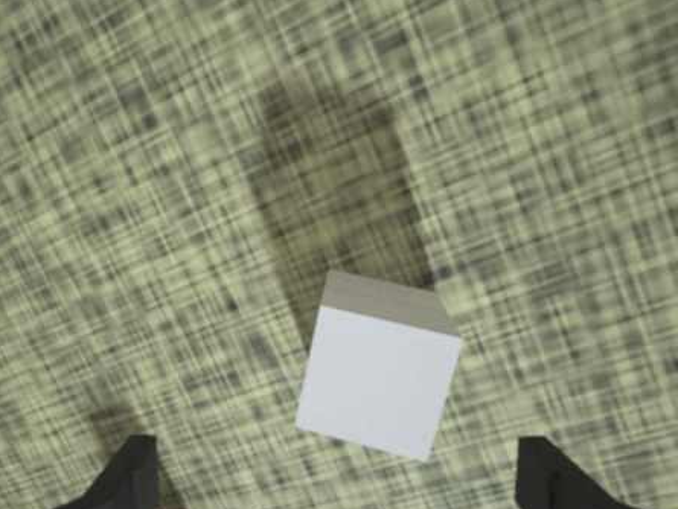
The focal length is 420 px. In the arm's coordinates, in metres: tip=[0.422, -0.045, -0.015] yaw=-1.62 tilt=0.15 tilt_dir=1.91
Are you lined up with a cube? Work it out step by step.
Cube: pixel (378, 364)
Spot straight below the gripper: (341, 372)
Error right in the image ≈ 0.014 m
Error up in the image ≈ 0.004 m
Image right, in the arm's axes = (cos(yaw), sin(yaw)) = (cos(-1.62), sin(-1.62)) = (-0.049, -0.999)
Image up, in the arm's axes = (-sin(yaw), cos(yaw)) = (0.999, -0.049)
Move = error right × image right + error up × image up = 0.014 × (-0.049, -0.999) + 0.004 × (0.999, -0.049) = (0.003, -0.014) m
Goal = tip + move = (0.422, -0.045) + (0.003, -0.014) = (0.425, -0.059) m
Distance to move = √(0.003² + (-0.014)²) = 0.014 m
Lined up (within 0.02 m)? 0.014 < 0.02, so yes
